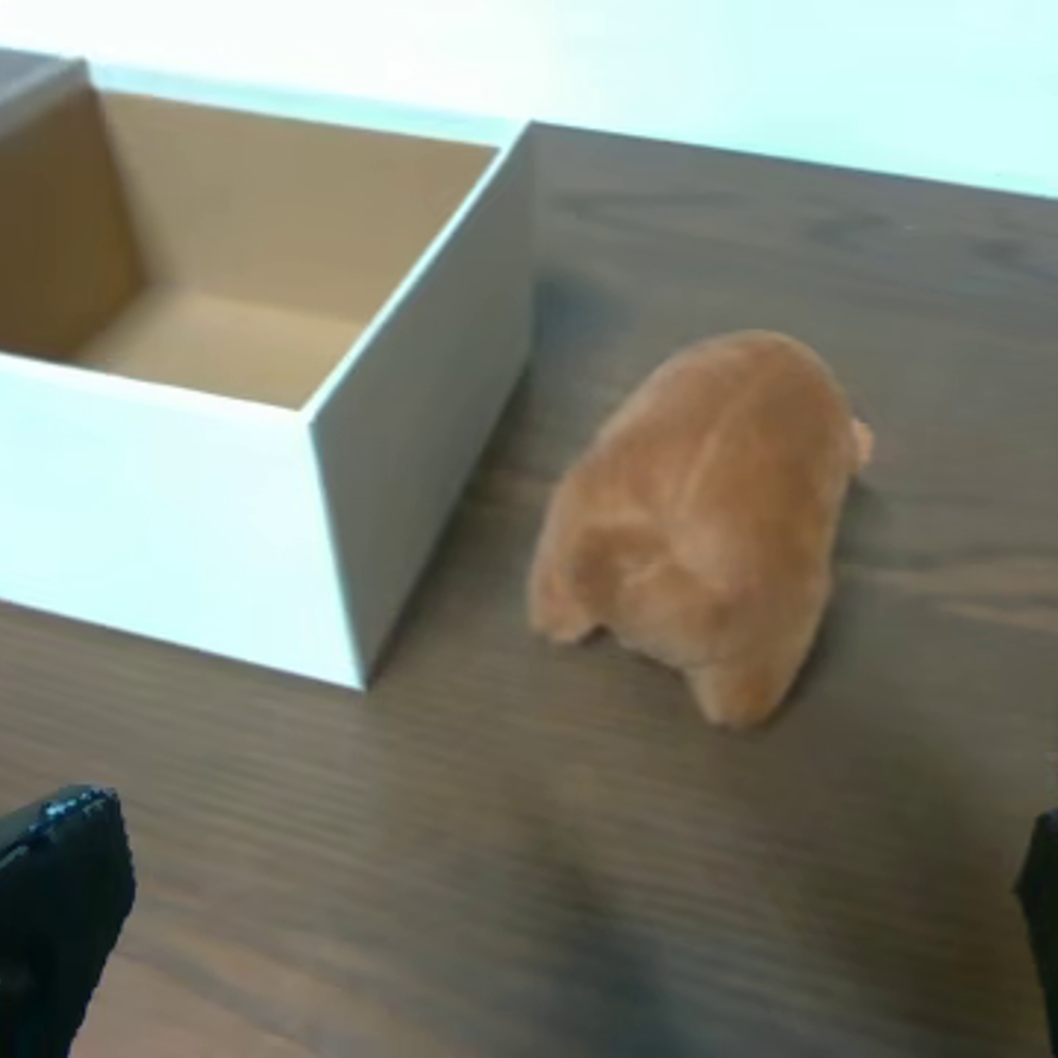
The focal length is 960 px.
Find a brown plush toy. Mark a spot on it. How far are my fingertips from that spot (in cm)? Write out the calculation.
Where the fingertips would meet: at (565, 875), depth ≈ 9.5 cm
Brown plush toy: at (689, 527), depth ≈ 24.2 cm
Ahead = object depth − fingertip depth = 24.2 − 9.5 = 14.7 cm
Right of the fingertips ≈ 3.1 cm
Down from the fingertips ≈ -3.4 cm
Distance = √(ahead² + right² + down²) = √(14.7² + 3.1² + (-3.4)²) = 15.4 cm
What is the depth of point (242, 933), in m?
0.231
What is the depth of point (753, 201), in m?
0.530
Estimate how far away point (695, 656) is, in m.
0.263
